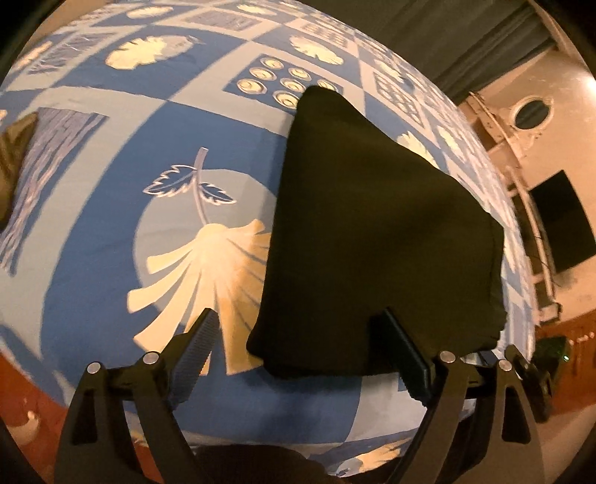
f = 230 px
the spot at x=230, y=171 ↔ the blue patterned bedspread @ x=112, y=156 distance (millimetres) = 100
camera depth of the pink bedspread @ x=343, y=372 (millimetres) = No pink bedspread in this image
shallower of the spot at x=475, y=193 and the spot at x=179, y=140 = spot at x=179, y=140
